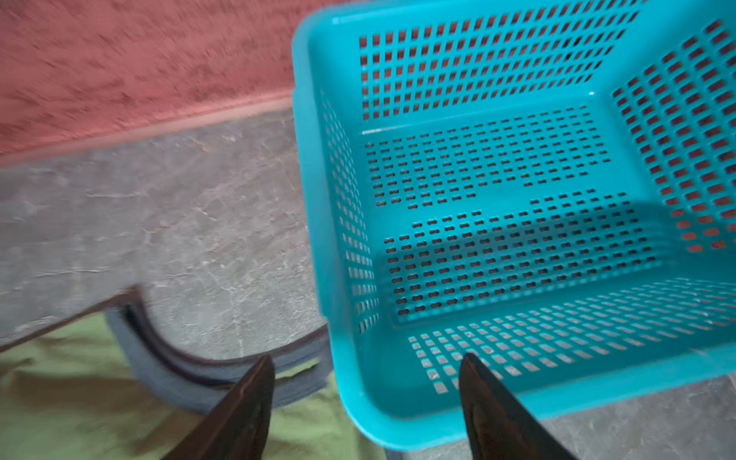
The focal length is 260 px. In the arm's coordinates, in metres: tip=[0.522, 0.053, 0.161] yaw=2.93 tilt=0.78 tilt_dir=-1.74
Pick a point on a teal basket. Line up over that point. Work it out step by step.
Teal basket: at (517, 139)
Where the gripper would land: (363, 353)
Offset right in the picture ≈ 0.165 m
Offset up in the picture ≈ 0.186 m
Picture right, in the arm's axes = (cos(yaw), sin(yaw)) = (cos(2.93), sin(2.93)) = (-0.978, 0.210)
Picture up, in the arm's axes = (-sin(yaw), cos(yaw)) = (-0.210, -0.978)
Move = offset right · picture right + offset up · picture up = 0.165 · (-0.978, 0.210) + 0.186 · (-0.210, -0.978) = (-0.200, -0.147) m
Target = tip + move = (0.522, 0.053) + (-0.200, -0.147) = (0.322, -0.094) m
Distance to move = √((-0.200)² + (-0.147)²) = 0.248 m
Lined up already (within 0.02 m)? 0.248 ≥ 0.02, so no
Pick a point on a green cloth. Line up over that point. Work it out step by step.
Green cloth: at (78, 409)
Where the gripper would land: (363, 353)
Offset right in the picture ≈ -0.242 m
Offset up in the picture ≈ -0.052 m
Picture right, in the arm's axes = (cos(yaw), sin(yaw)) = (cos(2.93), sin(2.93)) = (-0.978, 0.210)
Picture up, in the arm's axes = (-sin(yaw), cos(yaw)) = (-0.210, -0.978)
Move = offset right · picture right + offset up · picture up = -0.242 · (-0.978, 0.210) + (-0.052) · (-0.210, -0.978) = (0.248, 0.000) m
Target = tip + move = (0.522, 0.053) + (0.248, 0.000) = (0.770, 0.053) m
Distance to move = √(0.248² + 0.000²) = 0.248 m
Lined up already (within 0.02 m)? 0.248 ≥ 0.02, so no
